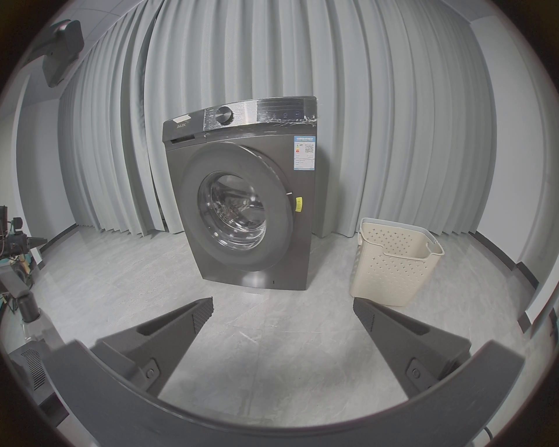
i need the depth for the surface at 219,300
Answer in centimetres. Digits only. 69.5
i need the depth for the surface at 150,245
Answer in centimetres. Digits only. 114.1
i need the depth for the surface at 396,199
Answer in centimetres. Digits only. 101.6
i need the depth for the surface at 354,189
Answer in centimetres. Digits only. 104.5
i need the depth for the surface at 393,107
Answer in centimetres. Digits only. 71.8
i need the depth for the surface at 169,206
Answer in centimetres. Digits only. 119.4
